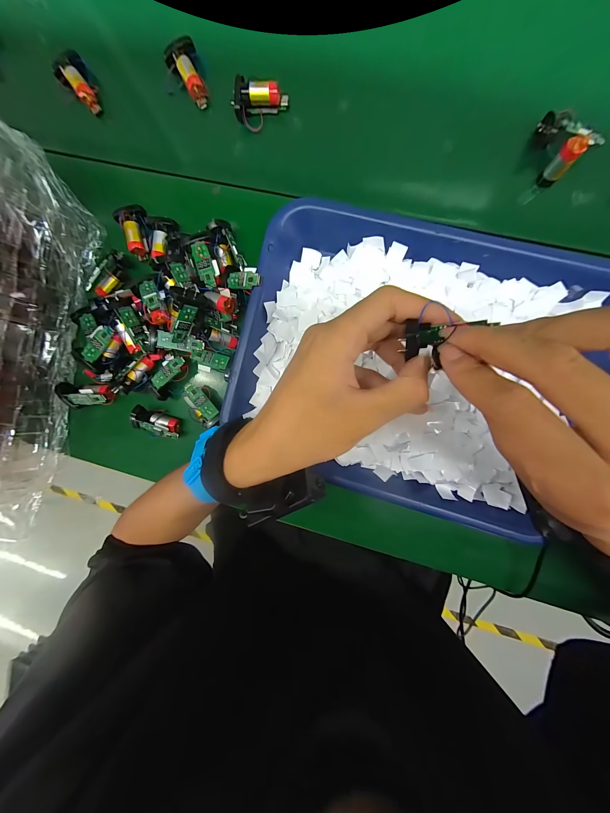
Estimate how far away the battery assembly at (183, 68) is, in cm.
27.4
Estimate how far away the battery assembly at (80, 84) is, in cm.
29.3
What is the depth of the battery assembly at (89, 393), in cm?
30.1
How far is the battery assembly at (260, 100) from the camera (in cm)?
27.0
